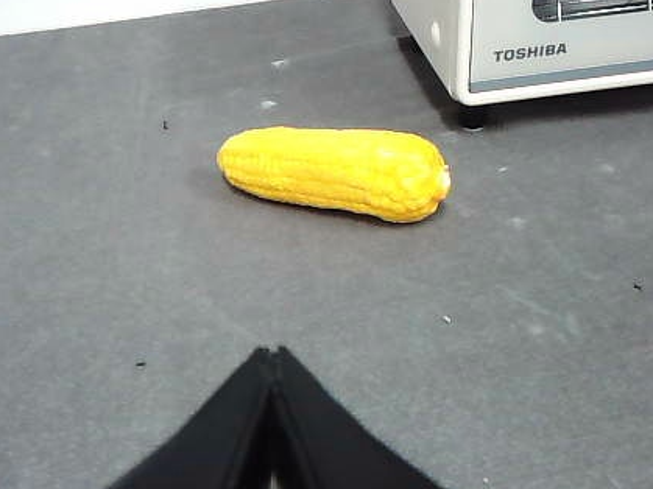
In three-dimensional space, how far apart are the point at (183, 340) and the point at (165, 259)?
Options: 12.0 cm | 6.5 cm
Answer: 6.5 cm
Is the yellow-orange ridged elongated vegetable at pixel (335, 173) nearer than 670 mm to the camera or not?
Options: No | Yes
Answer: Yes
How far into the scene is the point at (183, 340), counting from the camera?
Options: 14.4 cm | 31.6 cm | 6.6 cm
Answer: 31.6 cm
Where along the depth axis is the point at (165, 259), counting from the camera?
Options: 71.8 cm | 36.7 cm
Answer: 36.7 cm
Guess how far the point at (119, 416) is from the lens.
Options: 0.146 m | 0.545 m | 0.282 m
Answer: 0.282 m
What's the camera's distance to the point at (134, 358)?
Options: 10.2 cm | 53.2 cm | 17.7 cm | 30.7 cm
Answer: 30.7 cm
